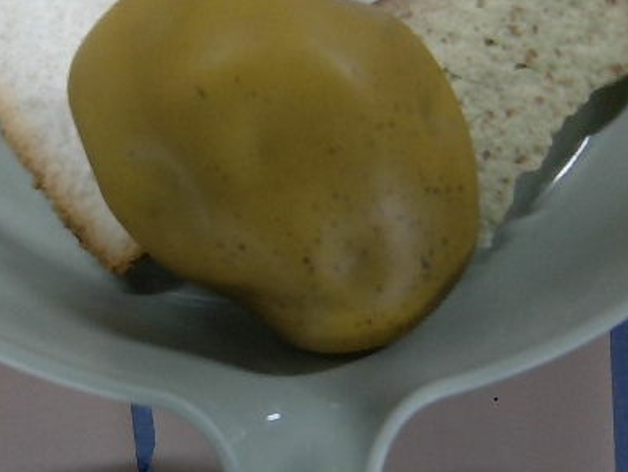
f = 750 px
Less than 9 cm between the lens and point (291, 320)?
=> No.
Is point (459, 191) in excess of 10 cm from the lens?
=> Yes.
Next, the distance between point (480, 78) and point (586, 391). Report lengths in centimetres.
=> ~24.8 cm
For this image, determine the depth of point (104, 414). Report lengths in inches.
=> Its depth is about 14.1 in.
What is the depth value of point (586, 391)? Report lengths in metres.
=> I'd say 0.385 m.
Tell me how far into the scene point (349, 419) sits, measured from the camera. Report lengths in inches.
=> 5.6 in from the camera.
